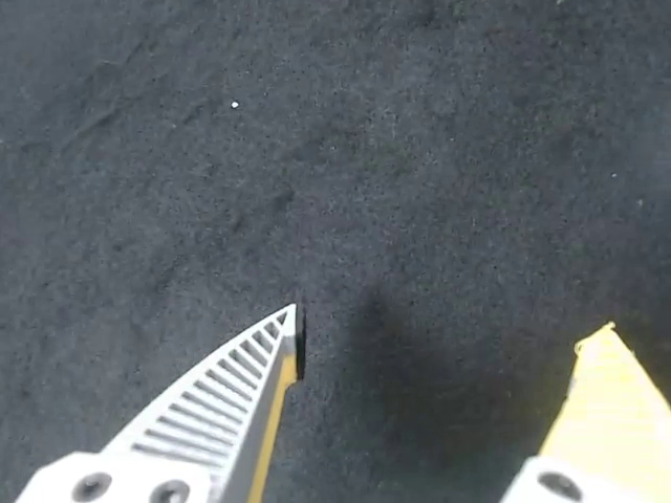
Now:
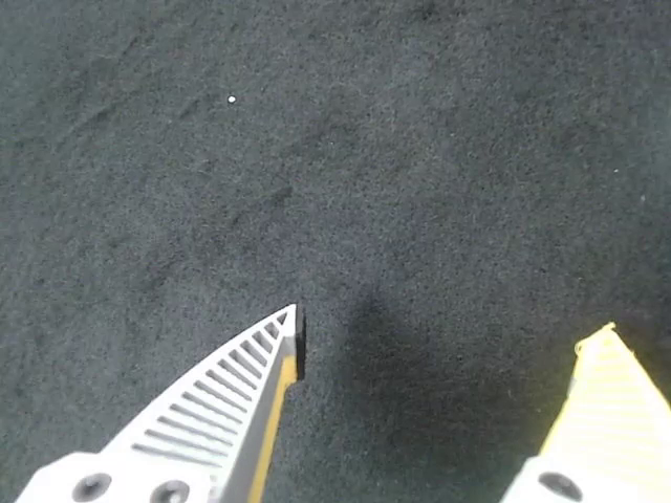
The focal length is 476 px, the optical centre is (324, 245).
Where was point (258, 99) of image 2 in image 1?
[261, 104]
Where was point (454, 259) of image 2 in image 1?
[454, 262]
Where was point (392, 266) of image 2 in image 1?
[393, 269]
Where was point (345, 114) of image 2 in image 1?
[346, 119]
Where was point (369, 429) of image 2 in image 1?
[370, 430]
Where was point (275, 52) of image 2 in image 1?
[277, 58]
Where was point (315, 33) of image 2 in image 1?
[316, 39]
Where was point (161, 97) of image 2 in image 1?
[165, 103]
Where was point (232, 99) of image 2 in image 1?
[235, 104]
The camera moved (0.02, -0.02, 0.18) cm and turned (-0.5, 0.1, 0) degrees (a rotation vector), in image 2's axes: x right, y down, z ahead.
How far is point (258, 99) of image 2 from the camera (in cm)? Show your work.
In image 1: (261, 104)
Lens distortion: small
Without the rotation = (261, 104) rotated by (0.5, -0.1, 0) degrees = (260, 99)
Disparity in x = 260 − 258 = 2 px, too small to triangulate
Depth by eye ≈ 15.4 cm
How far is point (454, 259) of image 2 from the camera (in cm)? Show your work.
In image 1: (454, 262)
Lens distortion: small
Without the rotation = (454, 262) rotated by (0.5, -0.1, 0) degrees = (453, 258)
Disparity in x = 453 − 454 = -1 px, too small to triangulate
Depth by eye ≈ 13.8 cm
